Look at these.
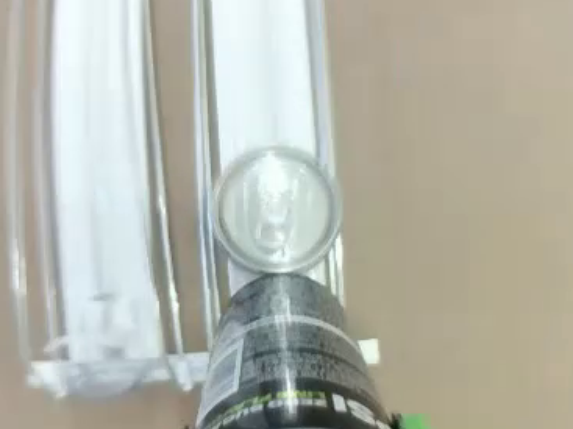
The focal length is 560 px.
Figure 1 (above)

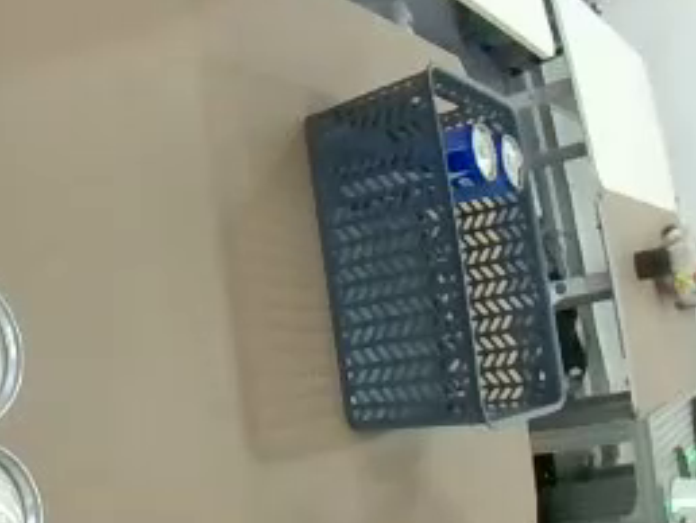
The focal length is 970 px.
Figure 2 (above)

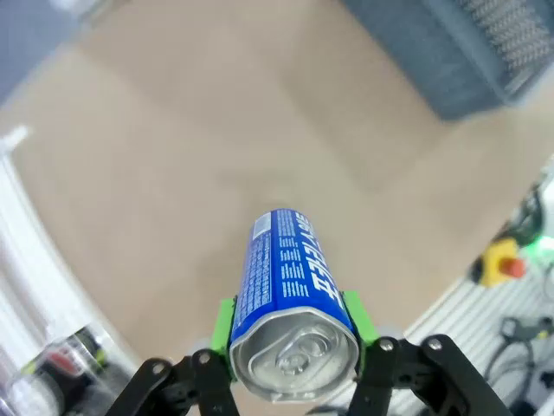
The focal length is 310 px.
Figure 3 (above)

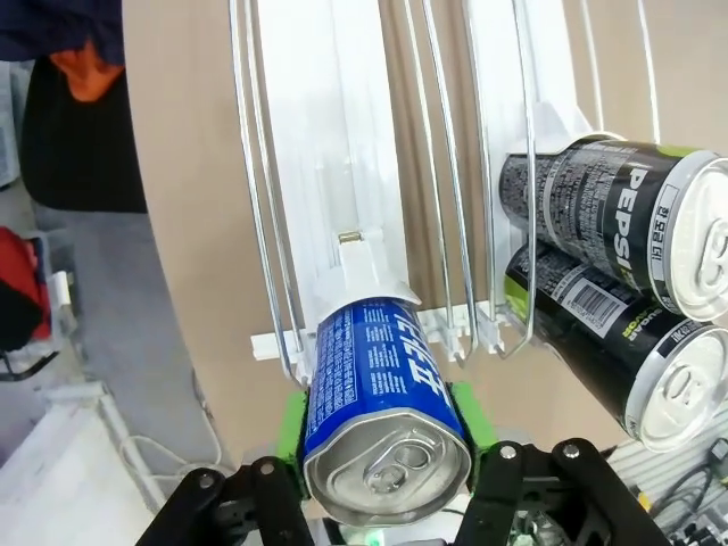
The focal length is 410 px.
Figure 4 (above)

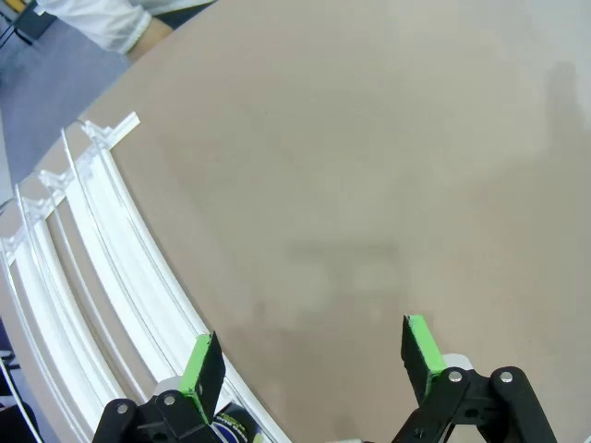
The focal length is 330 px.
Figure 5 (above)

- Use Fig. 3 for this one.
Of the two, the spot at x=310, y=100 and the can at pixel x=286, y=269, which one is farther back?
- The spot at x=310, y=100 is farther.
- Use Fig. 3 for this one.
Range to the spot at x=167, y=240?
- It's about 32.7 centimeters away.
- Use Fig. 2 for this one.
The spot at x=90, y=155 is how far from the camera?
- Somewhere near 60.1 centimeters.
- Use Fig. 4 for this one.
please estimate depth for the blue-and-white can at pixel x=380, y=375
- Estimated at 12.6 centimeters.
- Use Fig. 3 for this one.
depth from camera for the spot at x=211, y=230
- Looks like 33.3 centimeters.
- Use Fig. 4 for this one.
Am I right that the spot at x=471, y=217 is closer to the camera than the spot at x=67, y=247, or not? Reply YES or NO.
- YES
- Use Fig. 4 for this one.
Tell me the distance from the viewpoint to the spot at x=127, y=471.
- The spot at x=127, y=471 sits about 130.6 centimeters away.
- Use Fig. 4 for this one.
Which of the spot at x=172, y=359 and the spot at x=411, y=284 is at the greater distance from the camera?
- The spot at x=172, y=359 is farther.
